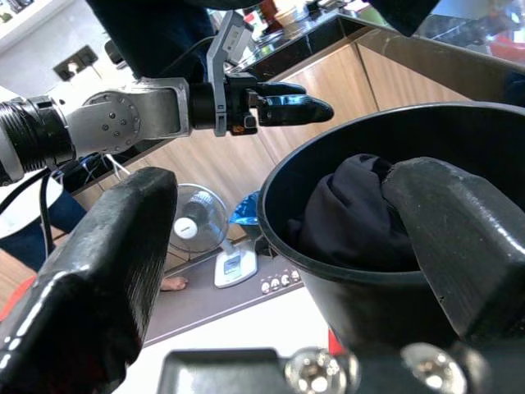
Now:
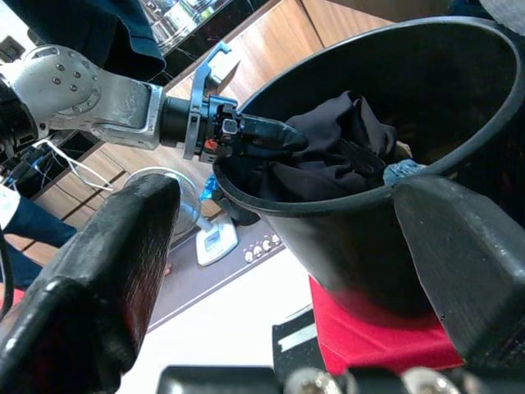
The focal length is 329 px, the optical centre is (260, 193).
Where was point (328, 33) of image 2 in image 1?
[381, 86]
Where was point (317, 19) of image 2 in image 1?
[371, 70]
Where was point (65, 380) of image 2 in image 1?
on the gripper
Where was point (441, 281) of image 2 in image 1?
on the gripper
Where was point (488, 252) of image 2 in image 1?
on the gripper
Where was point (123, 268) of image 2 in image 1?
on the gripper
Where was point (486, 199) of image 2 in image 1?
on the gripper
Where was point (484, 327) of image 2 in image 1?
on the gripper
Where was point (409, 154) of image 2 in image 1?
hidden
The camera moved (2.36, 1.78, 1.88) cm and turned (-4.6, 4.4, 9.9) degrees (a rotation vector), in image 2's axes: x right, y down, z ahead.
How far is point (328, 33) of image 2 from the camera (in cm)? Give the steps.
Match in image 1: (381, 86)
Lens distortion: small
Without the rotation = (381, 86) rotated by (4.6, -4.4, -9.9) degrees = (334, 41)
Disparity in y = 41 - 33 = 8 px, too small to triangulate
Depth ≈ 118.6 cm
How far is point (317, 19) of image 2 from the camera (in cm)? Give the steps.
Match in image 1: (371, 70)
Lens distortion: small
Without the rotation = (371, 70) rotated by (4.6, -4.4, -9.9) degrees = (322, 26)
Disparity in y = 26 - 19 = 7 px, too small to triangulate
Depth ≈ 115.6 cm
